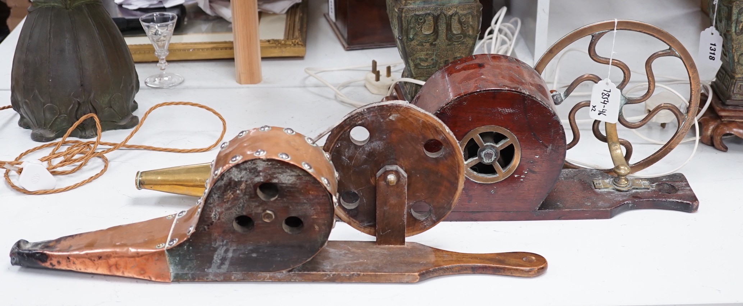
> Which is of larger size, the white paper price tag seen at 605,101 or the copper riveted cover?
Larger one: the copper riveted cover.
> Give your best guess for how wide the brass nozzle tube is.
Approximately 0.03 meters.
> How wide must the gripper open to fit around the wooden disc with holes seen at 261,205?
Best guess: 0.20 meters.
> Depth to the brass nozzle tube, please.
It's about 1.40 meters away.
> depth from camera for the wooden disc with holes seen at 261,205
It's about 1.22 meters away.
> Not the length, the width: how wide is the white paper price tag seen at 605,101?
I'd say 0.03 meters.
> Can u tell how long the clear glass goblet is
It's about 0.12 meters long.
